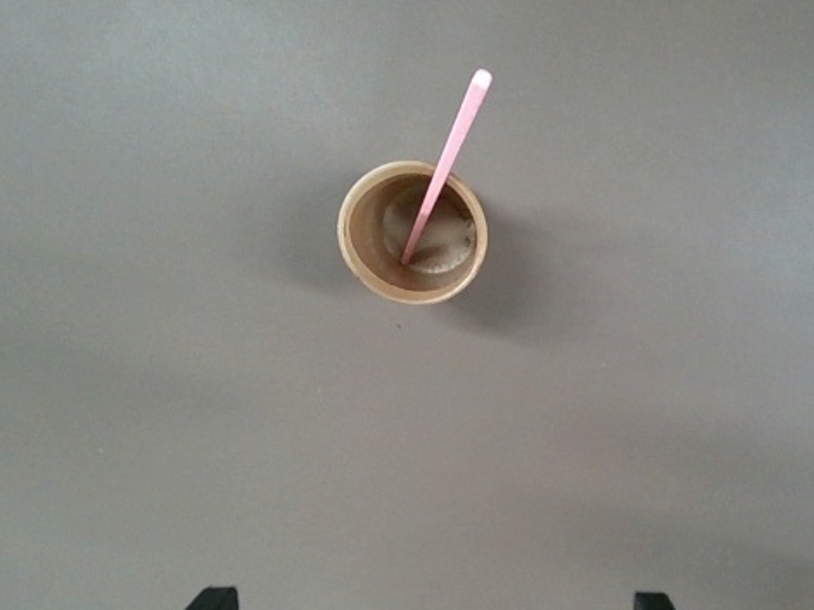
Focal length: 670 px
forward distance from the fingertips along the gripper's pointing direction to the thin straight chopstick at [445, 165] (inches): 7.9
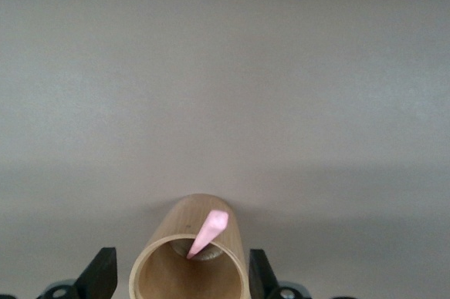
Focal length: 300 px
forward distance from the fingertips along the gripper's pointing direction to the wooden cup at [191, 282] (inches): 4.2
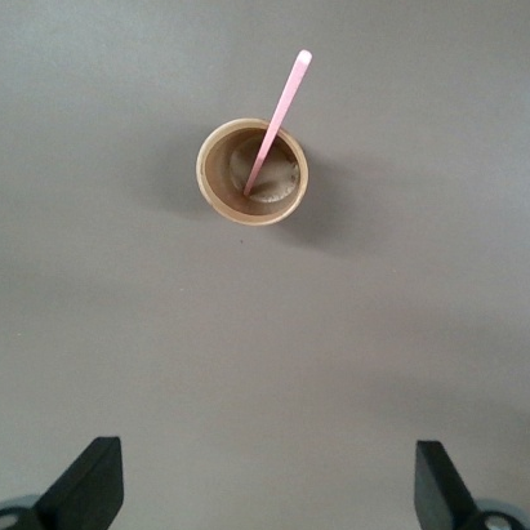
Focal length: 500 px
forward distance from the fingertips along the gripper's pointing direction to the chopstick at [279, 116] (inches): 7.7
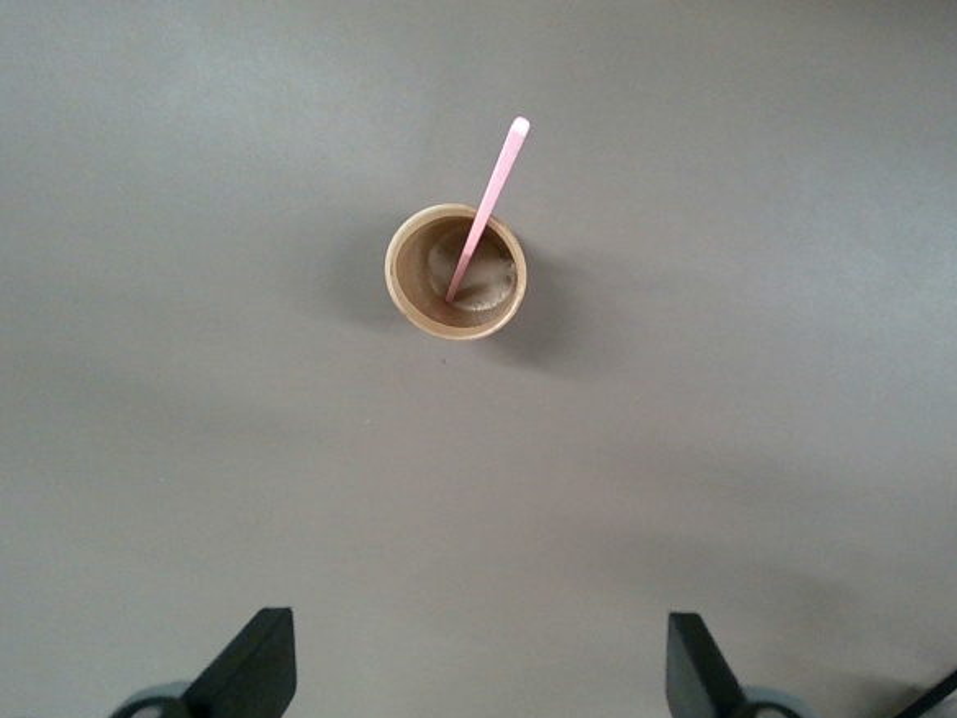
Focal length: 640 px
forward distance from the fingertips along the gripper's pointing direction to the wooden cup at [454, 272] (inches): 11.6
